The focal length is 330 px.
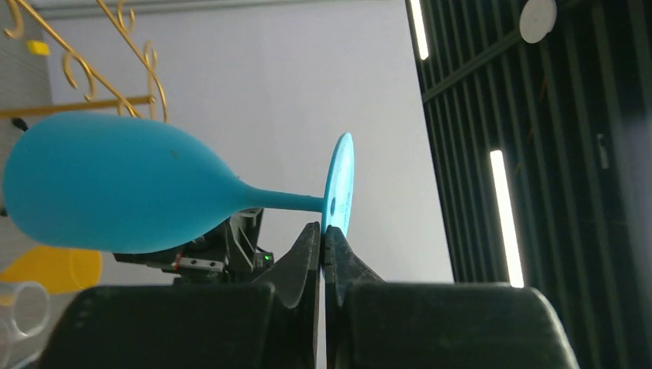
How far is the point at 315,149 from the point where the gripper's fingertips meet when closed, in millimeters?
758

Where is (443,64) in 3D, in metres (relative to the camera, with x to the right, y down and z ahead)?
(0.938, -0.968, 2.640)

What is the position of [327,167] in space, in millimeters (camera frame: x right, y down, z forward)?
(3, -49, 902)

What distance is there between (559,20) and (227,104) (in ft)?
5.377

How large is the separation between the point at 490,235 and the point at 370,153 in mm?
1947

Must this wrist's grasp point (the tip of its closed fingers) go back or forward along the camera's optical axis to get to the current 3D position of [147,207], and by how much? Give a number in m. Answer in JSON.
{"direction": "back", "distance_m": 0.022}

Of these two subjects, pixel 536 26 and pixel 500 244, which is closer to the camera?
pixel 536 26

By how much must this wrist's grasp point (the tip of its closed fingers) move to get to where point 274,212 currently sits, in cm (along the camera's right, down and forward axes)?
(-13.0, 5.3, 71.9)

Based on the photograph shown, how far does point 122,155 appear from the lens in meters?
0.125

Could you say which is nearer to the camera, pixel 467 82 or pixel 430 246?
pixel 430 246

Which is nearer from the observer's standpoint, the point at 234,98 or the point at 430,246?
the point at 234,98

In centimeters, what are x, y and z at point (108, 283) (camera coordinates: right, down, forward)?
(-53.1, 24.0, 80.3)

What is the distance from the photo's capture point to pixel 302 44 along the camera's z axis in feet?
2.958

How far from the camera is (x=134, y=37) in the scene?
2.722 ft

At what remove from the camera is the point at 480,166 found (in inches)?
96.32

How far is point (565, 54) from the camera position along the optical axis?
5.492ft

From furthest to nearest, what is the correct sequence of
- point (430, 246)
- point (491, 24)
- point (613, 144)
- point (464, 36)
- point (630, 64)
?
point (464, 36), point (491, 24), point (613, 144), point (630, 64), point (430, 246)

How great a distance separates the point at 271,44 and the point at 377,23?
1.009ft

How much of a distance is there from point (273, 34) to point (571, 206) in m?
1.760

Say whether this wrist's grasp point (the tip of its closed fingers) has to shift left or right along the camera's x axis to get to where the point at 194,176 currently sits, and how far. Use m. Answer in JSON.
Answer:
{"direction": "left", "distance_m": 0.049}

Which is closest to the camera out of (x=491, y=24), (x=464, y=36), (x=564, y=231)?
(x=564, y=231)

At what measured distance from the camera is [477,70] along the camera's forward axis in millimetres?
2255

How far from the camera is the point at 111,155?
12.4cm

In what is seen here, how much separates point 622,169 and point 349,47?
1406 millimetres

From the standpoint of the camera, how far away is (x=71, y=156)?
0.399 ft

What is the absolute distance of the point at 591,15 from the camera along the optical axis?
1.490 m

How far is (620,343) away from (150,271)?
2148 millimetres
